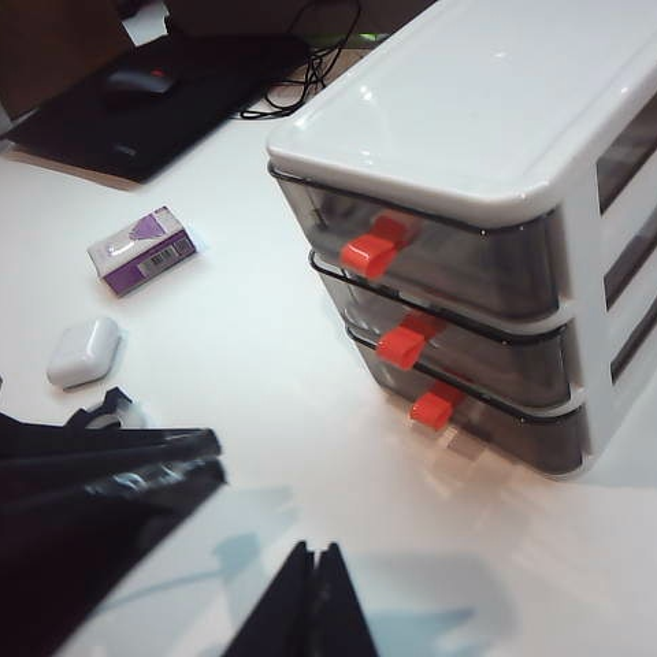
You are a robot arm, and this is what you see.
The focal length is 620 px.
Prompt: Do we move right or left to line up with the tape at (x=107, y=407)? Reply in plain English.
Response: Confirmed: left.

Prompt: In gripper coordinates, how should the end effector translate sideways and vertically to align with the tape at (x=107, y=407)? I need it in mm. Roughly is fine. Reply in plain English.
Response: Shift 164 millimeters left and 165 millimeters down.

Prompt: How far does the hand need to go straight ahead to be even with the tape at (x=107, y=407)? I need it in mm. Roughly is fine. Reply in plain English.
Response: About 240 millimeters, forward only.

